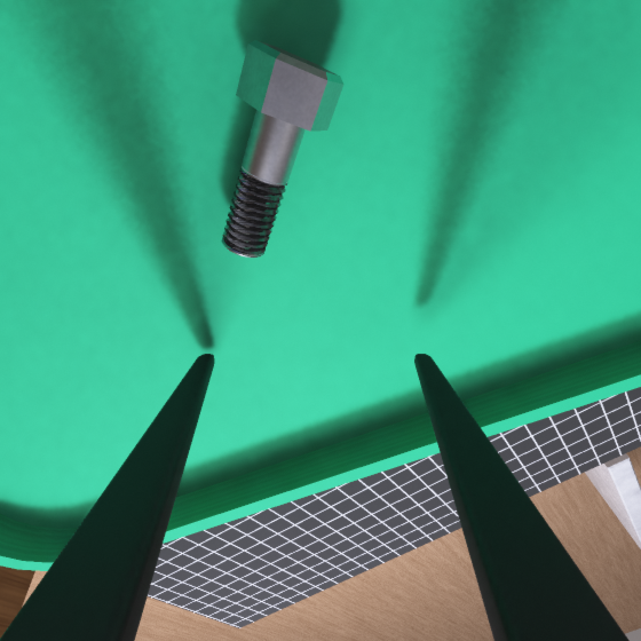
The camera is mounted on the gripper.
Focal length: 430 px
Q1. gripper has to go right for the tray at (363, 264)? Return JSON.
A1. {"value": true}

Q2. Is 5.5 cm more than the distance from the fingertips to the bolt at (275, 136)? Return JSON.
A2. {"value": false}

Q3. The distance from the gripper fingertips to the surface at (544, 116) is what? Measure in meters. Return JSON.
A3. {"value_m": 0.095}

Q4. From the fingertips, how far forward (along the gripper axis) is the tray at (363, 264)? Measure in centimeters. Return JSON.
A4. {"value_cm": 0.8}

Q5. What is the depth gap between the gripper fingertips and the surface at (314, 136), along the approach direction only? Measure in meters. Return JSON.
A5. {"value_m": 0.005}

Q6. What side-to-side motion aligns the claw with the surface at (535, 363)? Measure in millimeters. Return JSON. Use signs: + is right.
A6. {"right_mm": 87}

